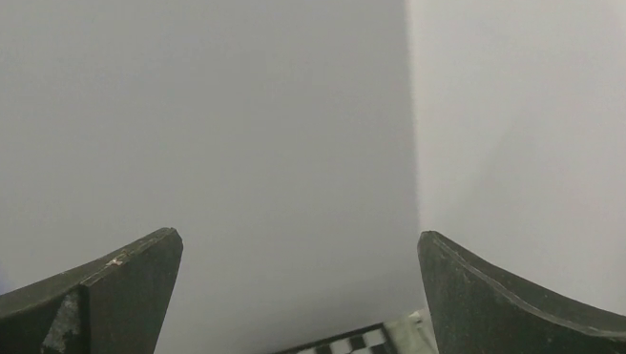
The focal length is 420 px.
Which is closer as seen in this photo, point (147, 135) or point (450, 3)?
point (450, 3)

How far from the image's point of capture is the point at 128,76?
23.13 inches

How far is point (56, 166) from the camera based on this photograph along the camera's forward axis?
2.022 ft

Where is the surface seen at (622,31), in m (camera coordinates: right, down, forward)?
(0.248, -0.117, 0.331)

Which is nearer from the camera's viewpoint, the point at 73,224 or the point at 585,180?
the point at 585,180

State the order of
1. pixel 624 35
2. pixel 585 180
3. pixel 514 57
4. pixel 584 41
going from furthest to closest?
pixel 514 57, pixel 585 180, pixel 584 41, pixel 624 35

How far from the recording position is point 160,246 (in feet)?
0.43

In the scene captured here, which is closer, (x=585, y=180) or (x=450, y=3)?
(x=585, y=180)

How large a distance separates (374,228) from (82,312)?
0.73 metres

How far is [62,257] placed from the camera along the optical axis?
0.67 m

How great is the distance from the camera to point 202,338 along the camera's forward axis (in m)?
0.80

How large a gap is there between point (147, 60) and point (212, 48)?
9.2cm

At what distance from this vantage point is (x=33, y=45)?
1.782ft

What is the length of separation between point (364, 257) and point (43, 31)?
2.086ft

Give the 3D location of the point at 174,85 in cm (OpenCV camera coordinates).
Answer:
(-20.3, -13.4, 60.7)

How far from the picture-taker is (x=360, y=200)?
2.502 feet

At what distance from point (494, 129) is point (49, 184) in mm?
642

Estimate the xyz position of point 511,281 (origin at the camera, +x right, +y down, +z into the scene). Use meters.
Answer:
(0.046, 0.024, 0.095)

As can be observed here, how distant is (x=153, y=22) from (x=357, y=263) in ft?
1.81

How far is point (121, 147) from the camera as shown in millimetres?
626

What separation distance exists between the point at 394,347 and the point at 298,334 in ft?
0.65

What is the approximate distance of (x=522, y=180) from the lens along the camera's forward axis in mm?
488

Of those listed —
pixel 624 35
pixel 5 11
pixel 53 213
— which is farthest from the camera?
pixel 53 213
